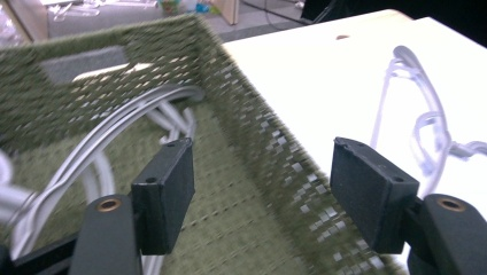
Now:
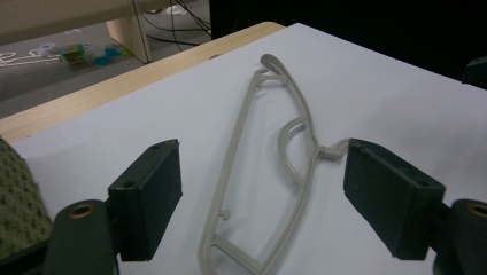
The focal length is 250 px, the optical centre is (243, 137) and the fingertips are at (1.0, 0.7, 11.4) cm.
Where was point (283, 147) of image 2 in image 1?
[418, 134]
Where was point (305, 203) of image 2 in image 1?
[436, 184]
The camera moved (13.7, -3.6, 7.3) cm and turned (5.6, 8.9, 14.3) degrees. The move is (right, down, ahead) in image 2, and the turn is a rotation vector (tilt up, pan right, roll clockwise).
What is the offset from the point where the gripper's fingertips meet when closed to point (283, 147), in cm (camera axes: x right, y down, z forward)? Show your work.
Same point in image 1: (418, 134)
Lens distortion: small
Without the rotation = (418, 134) rotated by (-5.6, -8.9, -14.3) degrees = (363, 123)
Parallax in x = 363 - 283 = 80 px
Pixels from centre = 363 - 243 = 120 px
Depth = (focal length × move right - pixels from centre × move ahead) / parallax = (250 × 13.7 - 120 × 7.3) / 80 = (3425 - 876) / 80 = 2549 / 80 = 31.9 cm
Right of the camera = (x - centre x) × depth / focal length = (283 - 243) × 31.9 / 250 = 5.1 cm
Down from the camera = (y - centre y) × depth / focal length = (147 - 137) × 31.9 / 250 = 1.3 cm
From the fingertips = (right, down, depth) - fingertips = (5.1, 1.3, 31.9) - (1.0, 0.7, 11.4) = (4.1, 0.6, 20.5) cm
Would the fingertips close on that exact spot? no
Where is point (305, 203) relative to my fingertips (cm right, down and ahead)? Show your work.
Same point in image 1: (436, 184)
Lens distortion: small
Without the rotation = (436, 184) rotated by (-5.6, -8.9, -14.3) degrees = (390, 163)
Parallax in x = 390 - 305 = 85 px
Pixels from centre = 390 - 243 = 147 px
Depth = (focal length × move right - pixels from centre × move ahead) / parallax = (250 × 13.7 - 147 × 7.3) / 85 = (3425 - 1073.1) / 85 = 2351.9 / 85 = 27.7 cm
Right of the camera = (x - centre x) × depth / focal length = (305 - 243) × 27.7 / 250 = 6.9 cm
Down from the camera = (y - centre y) × depth / focal length = (203 - 137) × 27.7 / 250 = 7.3 cm
From the fingertips = (right, down, depth) - fingertips = (6.9, 7.3, 27.7) - (1.0, 0.7, 11.4) = (5.9, 6.6, 16.3) cm
Would the fingertips close on that exact spot? no
